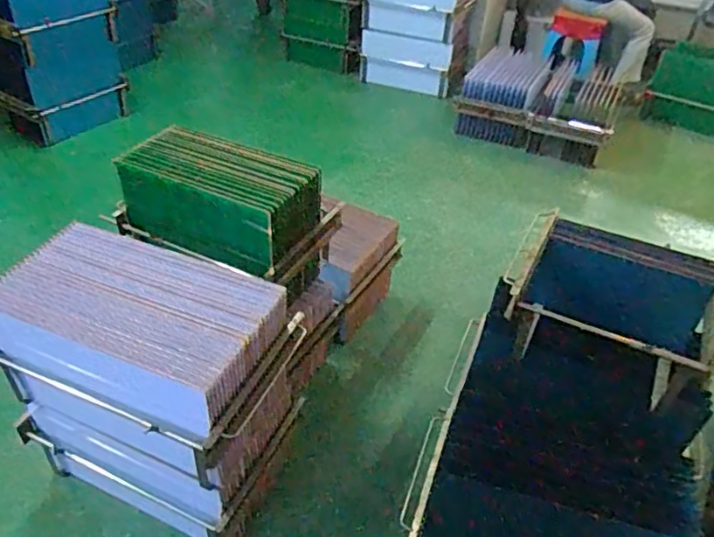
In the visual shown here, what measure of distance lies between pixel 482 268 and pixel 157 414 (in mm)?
1837

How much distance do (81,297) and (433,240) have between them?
1.94m

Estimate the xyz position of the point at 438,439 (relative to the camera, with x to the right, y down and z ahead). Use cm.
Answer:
(22.6, 47.7, 166.7)

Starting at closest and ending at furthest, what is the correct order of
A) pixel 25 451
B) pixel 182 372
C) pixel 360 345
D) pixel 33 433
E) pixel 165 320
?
pixel 182 372 < pixel 165 320 < pixel 33 433 < pixel 25 451 < pixel 360 345

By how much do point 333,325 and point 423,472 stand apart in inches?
25.45

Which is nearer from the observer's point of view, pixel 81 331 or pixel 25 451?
pixel 81 331

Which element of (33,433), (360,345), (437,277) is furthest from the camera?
(437,277)

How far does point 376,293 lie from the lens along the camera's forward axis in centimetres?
225.5

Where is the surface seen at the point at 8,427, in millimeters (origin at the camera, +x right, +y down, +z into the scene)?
(-1161, 529, 1900)

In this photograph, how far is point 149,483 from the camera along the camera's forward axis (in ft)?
5.28

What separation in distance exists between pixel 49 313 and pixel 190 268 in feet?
1.10

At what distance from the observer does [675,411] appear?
5.281 feet

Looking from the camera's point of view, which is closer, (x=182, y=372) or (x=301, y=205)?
(x=182, y=372)

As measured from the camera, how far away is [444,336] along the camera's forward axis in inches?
96.74

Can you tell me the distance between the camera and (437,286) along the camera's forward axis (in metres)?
2.73

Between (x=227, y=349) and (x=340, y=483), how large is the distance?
0.80 metres

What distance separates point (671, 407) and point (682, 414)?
0.097ft

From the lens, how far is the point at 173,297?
1340 mm

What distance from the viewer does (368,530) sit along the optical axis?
166.5cm

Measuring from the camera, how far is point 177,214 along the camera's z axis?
170.0 centimetres

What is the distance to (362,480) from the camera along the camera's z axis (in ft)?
5.96

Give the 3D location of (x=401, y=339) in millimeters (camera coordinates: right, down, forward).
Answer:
(167, 270, 2252)

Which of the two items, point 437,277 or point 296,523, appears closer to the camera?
point 296,523
